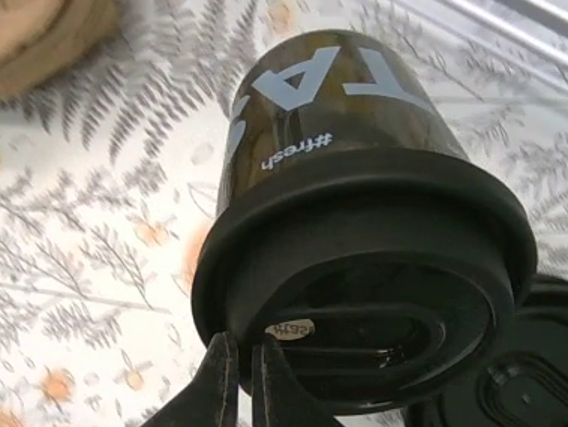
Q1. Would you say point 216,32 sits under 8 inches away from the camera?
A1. no

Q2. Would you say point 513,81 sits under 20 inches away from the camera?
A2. yes

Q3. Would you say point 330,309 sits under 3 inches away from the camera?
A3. no

